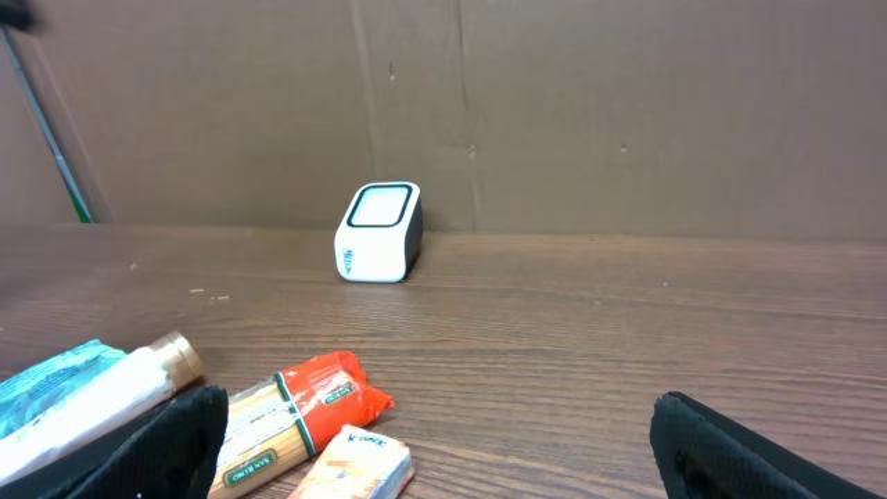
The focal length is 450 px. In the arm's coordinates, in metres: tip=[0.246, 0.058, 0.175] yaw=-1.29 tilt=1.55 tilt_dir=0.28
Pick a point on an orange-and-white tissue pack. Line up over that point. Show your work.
Orange-and-white tissue pack: pixel (362, 470)
Spot straight below the gripper: below the image
Error right in the image ≈ -0.063 m
Error up in the image ≈ 0.115 m
Image right, in the arm's axes = (cos(yaw), sin(yaw)) = (cos(-1.29), sin(-1.29)) = (0.277, -0.961)
Image up, in the arm's axes = (-sin(yaw), cos(yaw)) = (0.961, 0.277)
Move = error right × image right + error up × image up = -0.063 × (0.277, -0.961) + 0.115 × (0.961, 0.277) = (0.093, 0.092) m
Goal = tip + move = (0.246, 0.058) + (0.093, 0.092) = (0.339, 0.150) m
Length of the move = √(0.093² + 0.092²) = 0.131 m
Lined up before moving (within 0.02 m)? 0.131 ≥ 0.02, so no
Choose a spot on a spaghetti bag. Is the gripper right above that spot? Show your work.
Spaghetti bag: pixel (291, 413)
Spot straight below the gripper: below the image
Error right in the image ≈ -0.119 m
Error up in the image ≈ 0.161 m
Image right, in the arm's axes = (cos(yaw), sin(yaw)) = (cos(-1.29), sin(-1.29)) = (0.277, -0.961)
Image up, in the arm's axes = (-sin(yaw), cos(yaw)) = (0.961, 0.277)
Move = error right × image right + error up × image up = -0.119 × (0.277, -0.961) + 0.161 × (0.961, 0.277) = (0.122, 0.159) m
Goal = tip + move = (0.246, 0.058) + (0.122, 0.159) = (0.368, 0.217) m
Length of the move = √(0.122² + 0.159²) = 0.200 m
Lined up (within 0.02 m)? 0.200 ≥ 0.02, so no
